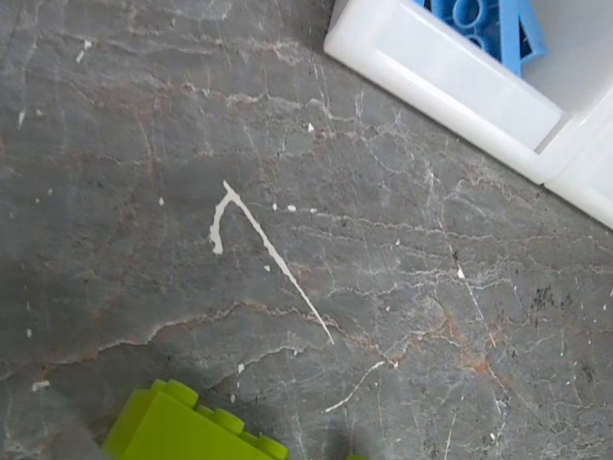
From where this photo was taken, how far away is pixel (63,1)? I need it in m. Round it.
0.17 metres
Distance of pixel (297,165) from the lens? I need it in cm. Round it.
21 centimetres
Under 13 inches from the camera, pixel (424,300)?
yep
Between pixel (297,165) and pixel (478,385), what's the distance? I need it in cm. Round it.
12 centimetres
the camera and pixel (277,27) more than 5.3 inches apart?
yep
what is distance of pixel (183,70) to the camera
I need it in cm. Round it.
19 centimetres
